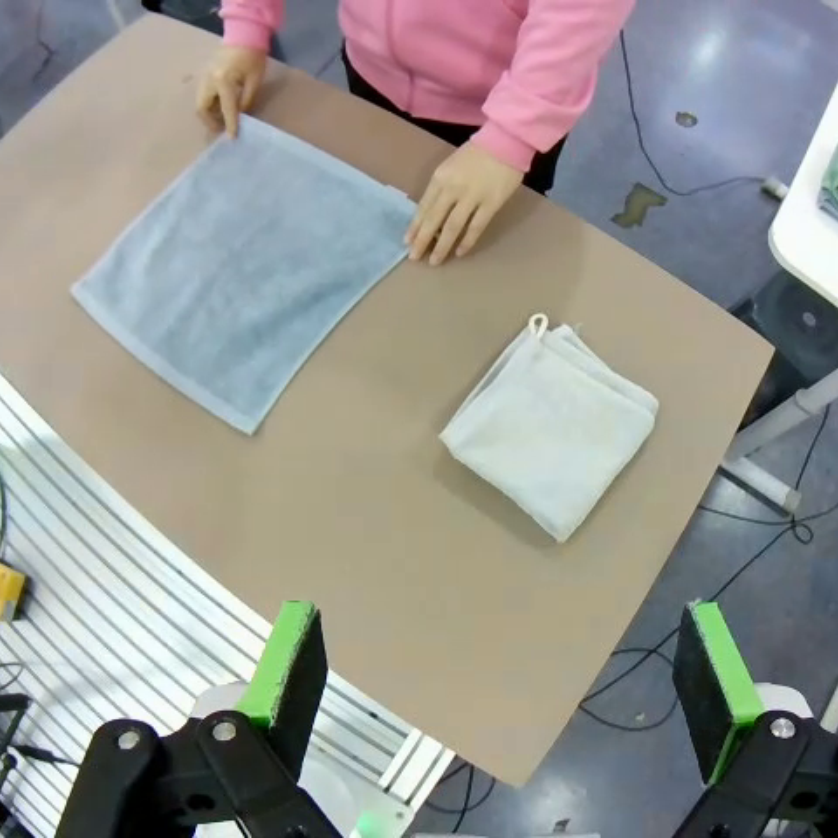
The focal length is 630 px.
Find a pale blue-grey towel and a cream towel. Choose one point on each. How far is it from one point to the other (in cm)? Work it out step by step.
Pale blue-grey towel: at (241, 262), depth ≈ 70.4 cm
Cream towel: at (552, 425), depth ≈ 65.2 cm
Offset in the image plane ≈ 41.7 cm
Depth offset = 70.4 - 65.2 = 5.2 cm
Total distance = √(offset in the image plane² + depth offset²) = √(41.7² + 5.2²) = 42.0 cm
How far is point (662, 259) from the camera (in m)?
1.804
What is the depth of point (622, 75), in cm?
203.2
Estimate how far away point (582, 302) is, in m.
0.735
